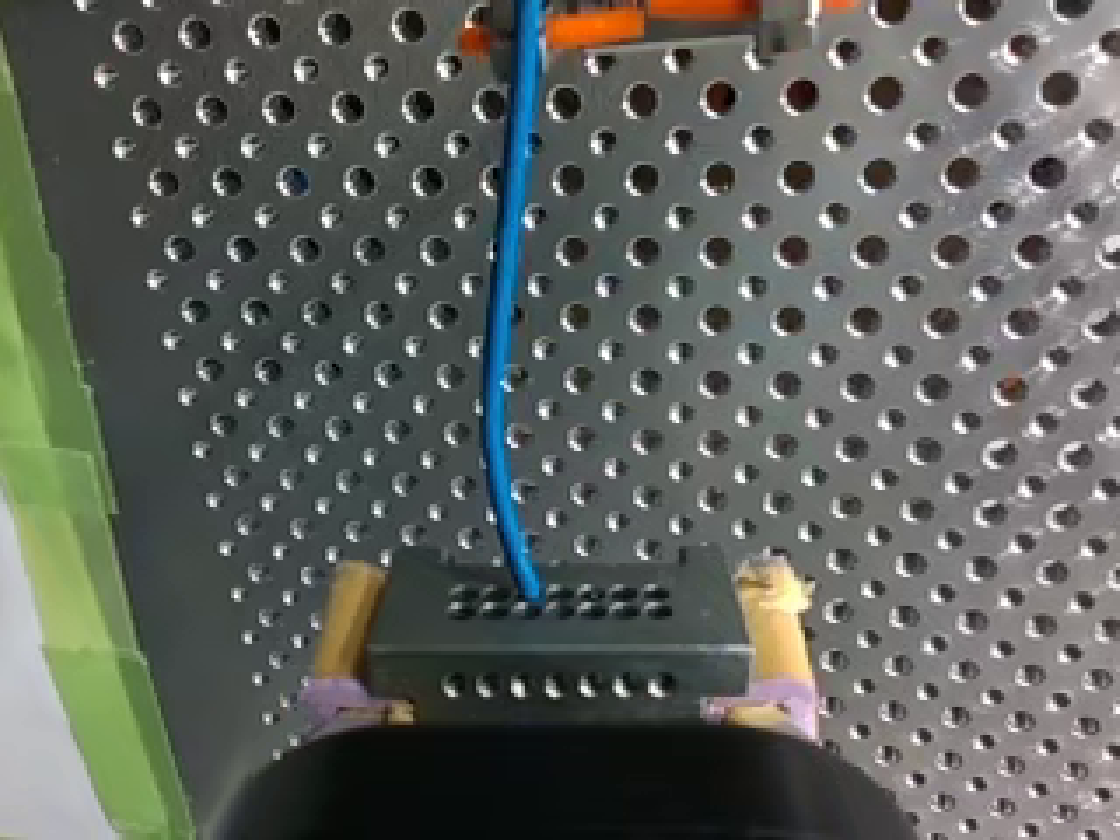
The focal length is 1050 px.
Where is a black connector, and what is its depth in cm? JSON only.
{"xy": [558, 621], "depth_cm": 11.7}
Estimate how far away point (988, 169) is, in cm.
26.4
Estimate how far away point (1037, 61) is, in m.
0.250
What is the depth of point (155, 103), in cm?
29.8
